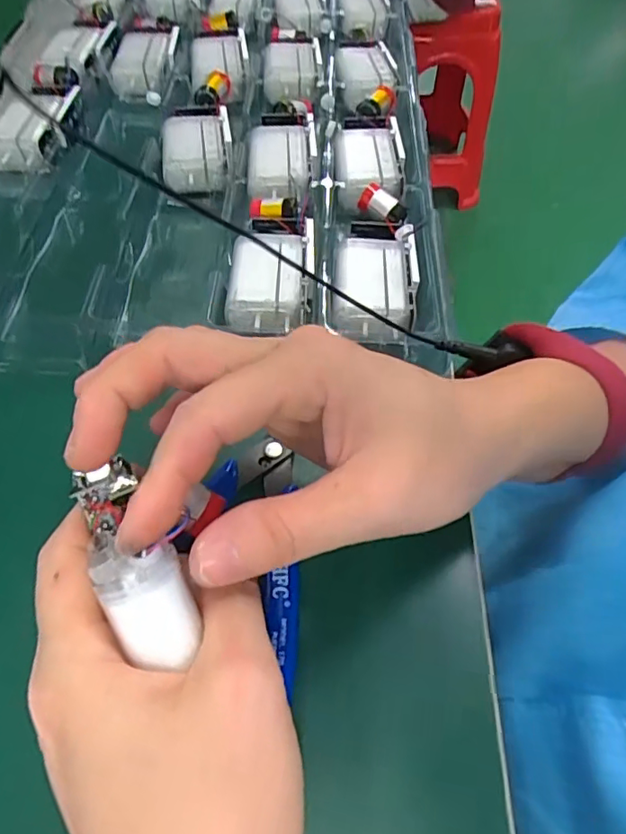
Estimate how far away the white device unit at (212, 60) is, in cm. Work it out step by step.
Edge pixels: (238, 29), (237, 102)
Actual size ≈ 5.5 cm
Size in the image = √((238 - 237)² + (102 - 29)²) = 73 px
Focal length ≈ 550 px
Depth = focal length · actual size / size in the image = 550 · 5.5 / 73 = 41.4 cm
